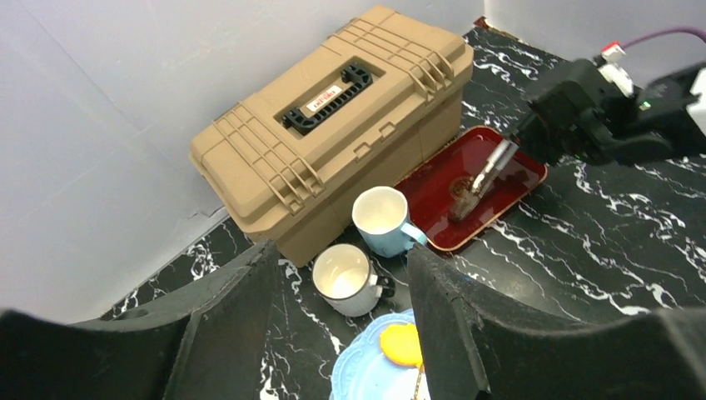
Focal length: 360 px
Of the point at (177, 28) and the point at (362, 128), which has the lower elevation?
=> The point at (362, 128)
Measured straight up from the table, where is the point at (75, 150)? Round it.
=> 11 inches
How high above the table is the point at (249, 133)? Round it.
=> 8 inches
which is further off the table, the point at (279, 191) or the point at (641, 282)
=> The point at (279, 191)
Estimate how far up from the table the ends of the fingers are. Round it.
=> 17 inches
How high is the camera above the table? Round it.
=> 22 inches
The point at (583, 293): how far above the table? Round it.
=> 0 inches
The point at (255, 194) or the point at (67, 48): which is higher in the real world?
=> The point at (67, 48)
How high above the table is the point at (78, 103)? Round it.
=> 13 inches
